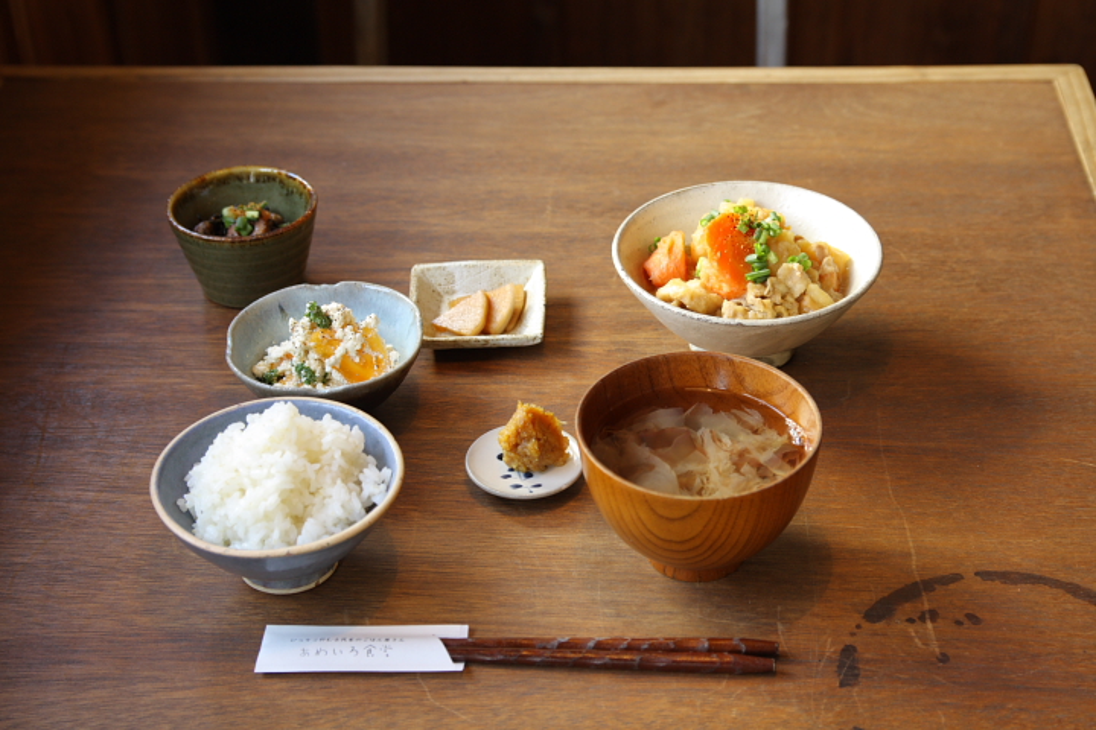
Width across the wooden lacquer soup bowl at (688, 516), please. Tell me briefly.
106mm or so.
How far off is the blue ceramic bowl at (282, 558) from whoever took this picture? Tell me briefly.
The depth is 665mm.
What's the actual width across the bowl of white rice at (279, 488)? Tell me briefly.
I'd put it at 118mm.
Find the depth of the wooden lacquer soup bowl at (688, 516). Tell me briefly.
It's about 648mm away.
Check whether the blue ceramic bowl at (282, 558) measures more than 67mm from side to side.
Yes
